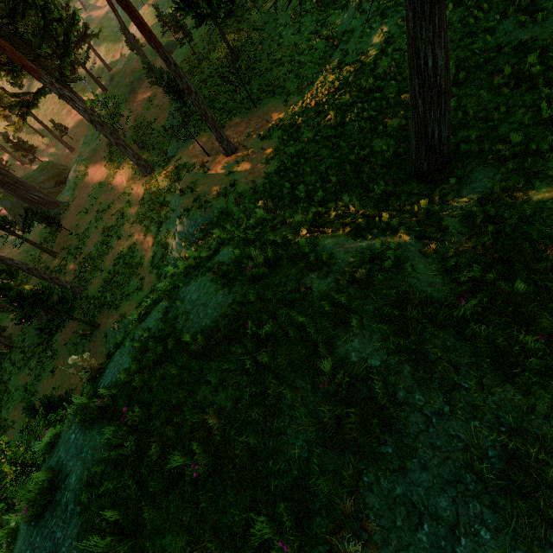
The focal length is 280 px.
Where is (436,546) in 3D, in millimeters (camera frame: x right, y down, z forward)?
(1360, 2291, 2346)

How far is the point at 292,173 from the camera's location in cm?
1237

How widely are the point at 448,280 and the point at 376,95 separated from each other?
965cm

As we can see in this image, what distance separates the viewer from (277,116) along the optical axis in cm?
1639

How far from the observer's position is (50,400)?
44.9ft

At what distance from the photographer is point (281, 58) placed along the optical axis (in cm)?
1839

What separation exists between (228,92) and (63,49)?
16349mm

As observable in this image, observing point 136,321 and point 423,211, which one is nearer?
point 423,211

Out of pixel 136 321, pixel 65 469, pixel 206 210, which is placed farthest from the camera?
pixel 206 210

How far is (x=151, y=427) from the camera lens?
13.8 ft

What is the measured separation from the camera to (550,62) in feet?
23.5

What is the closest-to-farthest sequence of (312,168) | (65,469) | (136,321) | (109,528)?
(109,528)
(65,469)
(136,321)
(312,168)

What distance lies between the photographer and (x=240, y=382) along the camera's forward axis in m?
3.89

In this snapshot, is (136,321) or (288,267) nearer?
(288,267)

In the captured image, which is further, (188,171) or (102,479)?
(188,171)

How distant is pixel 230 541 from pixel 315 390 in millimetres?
1767

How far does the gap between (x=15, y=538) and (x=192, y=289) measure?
533 centimetres

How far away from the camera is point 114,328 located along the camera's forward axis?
16.8 meters

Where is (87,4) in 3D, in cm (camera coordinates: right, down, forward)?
(-4295, -6183, 6291)

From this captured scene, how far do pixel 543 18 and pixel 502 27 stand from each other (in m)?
0.99

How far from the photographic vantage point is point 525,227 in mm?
5301

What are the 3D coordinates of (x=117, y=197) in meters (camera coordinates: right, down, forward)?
(-14.77, -7.37, 25.77)

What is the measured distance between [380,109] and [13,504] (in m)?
25.9
